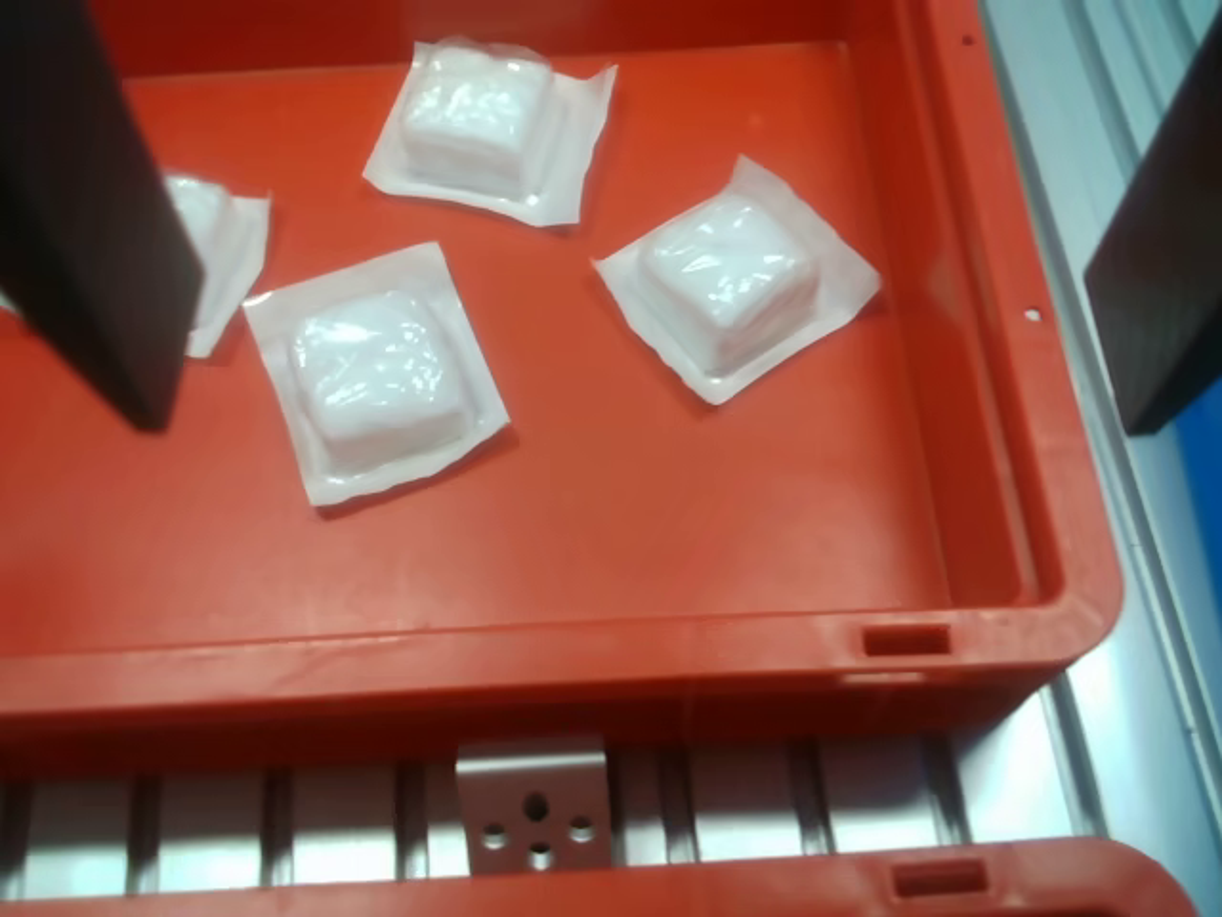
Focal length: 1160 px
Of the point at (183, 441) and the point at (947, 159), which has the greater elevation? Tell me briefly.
The one that's higher is the point at (947, 159).

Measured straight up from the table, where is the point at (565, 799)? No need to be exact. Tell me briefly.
Measured up from the table, the point at (565, 799) is at 3 centimetres.

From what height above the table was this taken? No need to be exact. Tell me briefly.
The lens's height over the table is 36 centimetres.

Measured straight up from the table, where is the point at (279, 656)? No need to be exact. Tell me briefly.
Measured up from the table, the point at (279, 656) is at 8 centimetres.

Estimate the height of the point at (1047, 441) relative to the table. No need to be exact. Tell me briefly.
Relative to the table, the height of the point at (1047, 441) is 8 centimetres.

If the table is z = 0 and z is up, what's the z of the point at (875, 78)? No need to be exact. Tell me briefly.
Relative to the table, the height of the point at (875, 78) is 3 centimetres.

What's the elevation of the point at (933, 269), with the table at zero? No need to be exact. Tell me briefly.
The point at (933, 269) is 5 centimetres above the table.

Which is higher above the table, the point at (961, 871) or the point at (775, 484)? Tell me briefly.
The one that's higher is the point at (961, 871).

